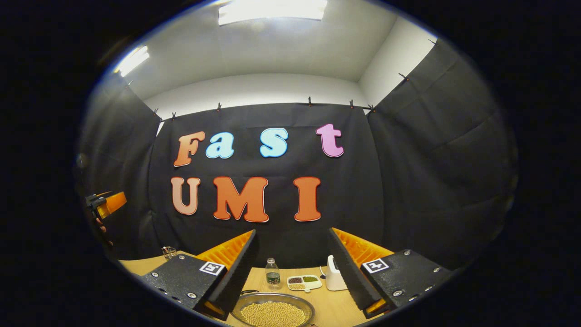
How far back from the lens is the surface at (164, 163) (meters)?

~0.827 meters

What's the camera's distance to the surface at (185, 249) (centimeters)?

~73.3 centimeters

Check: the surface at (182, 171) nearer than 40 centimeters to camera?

no

